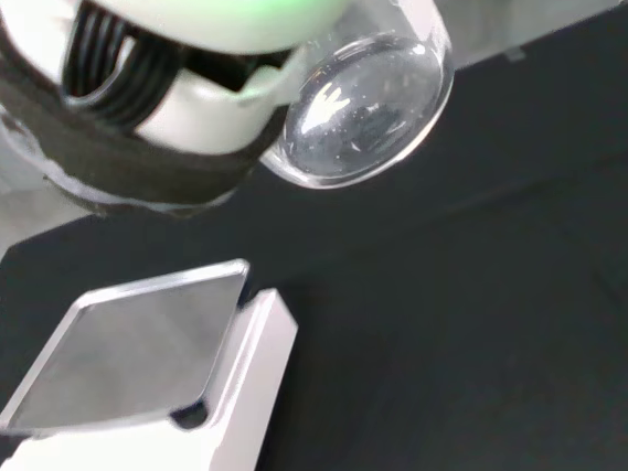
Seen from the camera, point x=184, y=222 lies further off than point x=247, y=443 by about 361 mm.
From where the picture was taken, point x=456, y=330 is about 523 mm away.
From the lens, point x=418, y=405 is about 482 mm away.
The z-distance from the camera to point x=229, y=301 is 543 mm.
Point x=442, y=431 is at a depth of 457 mm.
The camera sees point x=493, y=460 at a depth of 427 mm.
